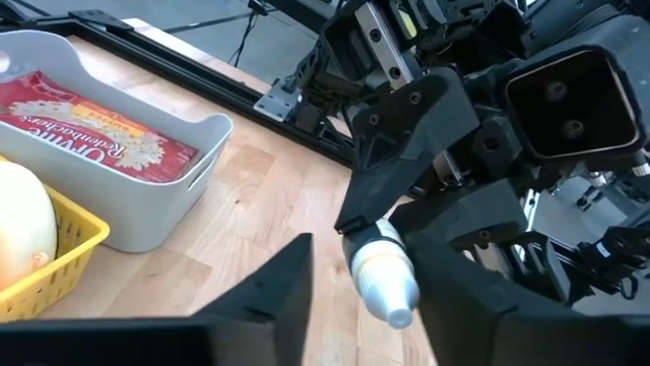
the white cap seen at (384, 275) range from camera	9 centimeters
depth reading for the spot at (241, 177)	39 centimeters
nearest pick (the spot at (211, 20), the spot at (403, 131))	the spot at (403, 131)
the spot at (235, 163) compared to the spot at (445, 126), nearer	the spot at (445, 126)
